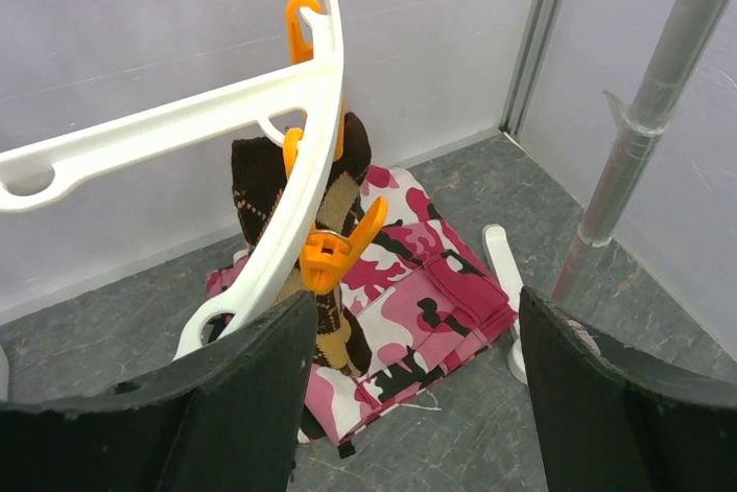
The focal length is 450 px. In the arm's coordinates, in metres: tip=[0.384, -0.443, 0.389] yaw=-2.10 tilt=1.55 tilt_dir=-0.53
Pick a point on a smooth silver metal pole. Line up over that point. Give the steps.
Smooth silver metal pole: at (671, 78)
Where the gripper would land: below the picture
Gap right in the picture ≈ 0.121 m
Gap up in the picture ≈ 0.115 m
Picture right, in the arm's axes = (cos(yaw), sin(yaw)) = (cos(-2.10), sin(-2.10)) = (-0.505, -0.863)
Picture up, in the arm's axes = (-sin(yaw), cos(yaw)) = (0.863, -0.505)
Move = gap right × picture right + gap up × picture up = 0.121 × (-0.505, -0.863) + 0.115 × (0.863, -0.505) = (0.038, -0.162) m
New position = tip + move = (0.384, -0.443) + (0.038, -0.162) = (0.422, -0.605) m
Distance to move = √(0.038² + (-0.162)²) = 0.166 m
Already lined up (within 0.02 m)? 0.166 ≥ 0.02, so no
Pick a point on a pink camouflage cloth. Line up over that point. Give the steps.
Pink camouflage cloth: at (423, 296)
Where the gripper would land: below the picture
Gap right in the picture ≈ 0.030 m
Gap up in the picture ≈ 0.201 m
Picture right, in the arm's axes = (cos(yaw), sin(yaw)) = (cos(-2.10), sin(-2.10)) = (-0.505, -0.863)
Picture up, in the arm's axes = (-sin(yaw), cos(yaw)) = (0.863, -0.505)
Move = gap right × picture right + gap up × picture up = 0.030 × (-0.505, -0.863) + 0.201 × (0.863, -0.505) = (0.158, -0.127) m
New position = tip + move = (0.384, -0.443) + (0.158, -0.127) = (0.542, -0.570) m
Distance to move = √(0.158² + (-0.127)²) = 0.203 m
Already lined up (within 0.02 m)? 0.203 ≥ 0.02, so no
